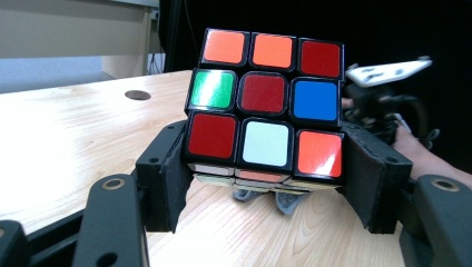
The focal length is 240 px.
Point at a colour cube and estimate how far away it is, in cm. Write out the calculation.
Pixel: (264, 136)
Opposite edges: (185, 106), (340, 117)
Apparent span = √((340 - 185)² + (117 - 106)²) = 155 px
Physical span ≈ 5.9 cm
Distance = focal length · physical span / apparent span = 240 · 5.9 / 155 = 9.1 cm
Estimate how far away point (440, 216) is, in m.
0.05
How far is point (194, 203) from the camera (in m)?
0.28
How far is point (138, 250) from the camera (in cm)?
4.8
